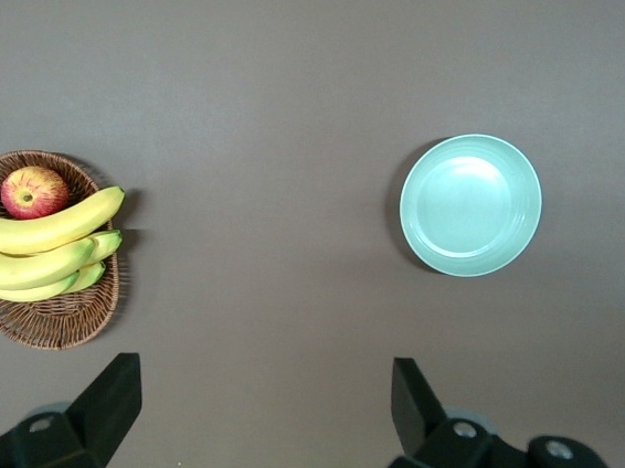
Of the two objects, the red apple and the plate at <470, 195>, the one with the shorter real length is the red apple.
Moving the plate at <470, 195> over to the brown wicker basket at <61, 322> requires a horizontal shift in the frame to the left.
the on-screen vertical direction for getting the brown wicker basket at <61, 322> to the yellow banana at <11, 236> is up
Sliding the plate at <470, 195> over to the brown wicker basket at <61, 322> would move it in the image in this vertical direction: down.
